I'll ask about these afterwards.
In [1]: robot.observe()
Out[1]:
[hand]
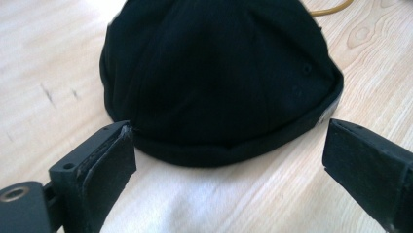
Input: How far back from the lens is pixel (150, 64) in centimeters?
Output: 12.9 centimetres
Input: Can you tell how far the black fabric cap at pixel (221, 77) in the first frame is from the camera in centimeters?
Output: 12.6 centimetres
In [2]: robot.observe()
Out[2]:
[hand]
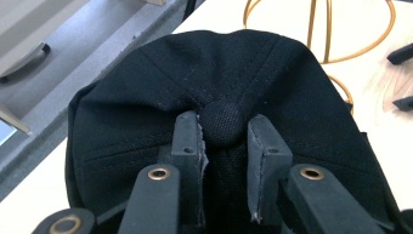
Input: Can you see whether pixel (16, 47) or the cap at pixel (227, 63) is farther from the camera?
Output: pixel (16, 47)
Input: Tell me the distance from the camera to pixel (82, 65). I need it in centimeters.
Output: 159.1 centimetres
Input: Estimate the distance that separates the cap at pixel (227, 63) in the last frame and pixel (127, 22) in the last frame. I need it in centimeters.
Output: 181.3 centimetres
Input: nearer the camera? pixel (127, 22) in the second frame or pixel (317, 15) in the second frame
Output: pixel (317, 15) in the second frame
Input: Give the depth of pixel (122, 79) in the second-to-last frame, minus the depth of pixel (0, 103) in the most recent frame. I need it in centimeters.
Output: -137.6 centimetres
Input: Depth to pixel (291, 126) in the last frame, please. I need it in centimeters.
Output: 11.1 centimetres
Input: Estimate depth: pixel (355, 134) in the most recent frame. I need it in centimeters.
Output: 11.3 centimetres
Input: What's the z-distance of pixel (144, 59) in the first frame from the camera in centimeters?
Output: 13.2 centimetres
